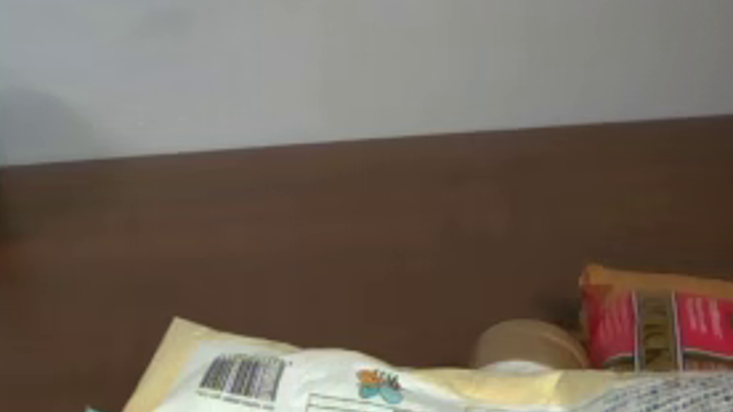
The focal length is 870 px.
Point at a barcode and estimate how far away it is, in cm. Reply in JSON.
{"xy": [243, 376], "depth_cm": 26.9}
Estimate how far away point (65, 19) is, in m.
0.590
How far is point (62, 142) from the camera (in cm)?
63.3
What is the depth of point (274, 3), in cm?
58.0
